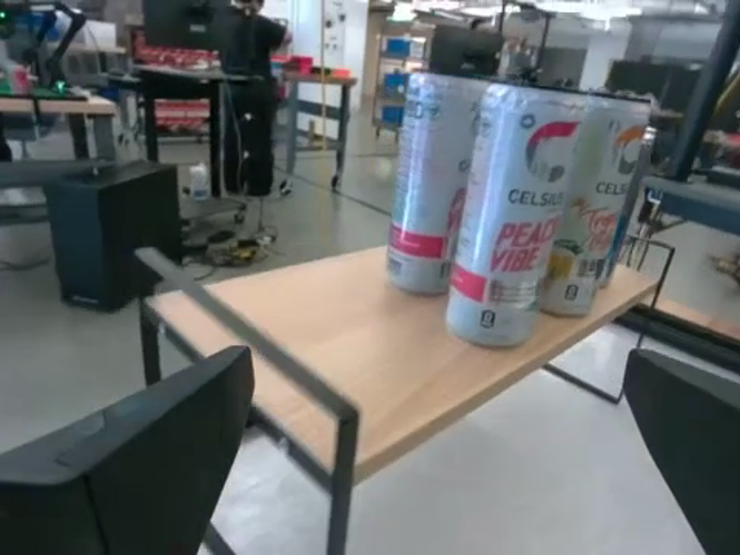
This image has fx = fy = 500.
- Would the claim 'the near-edge can at column 615, row 122 sits to the left of the tall silver can at column 441, row 97 from the camera's view' be accurate?
= no
- Suppose the tall silver can at column 441, row 97 gets carried past the near-edge can at column 615, row 122 to its far side. Would it go right or left across the image?
= right
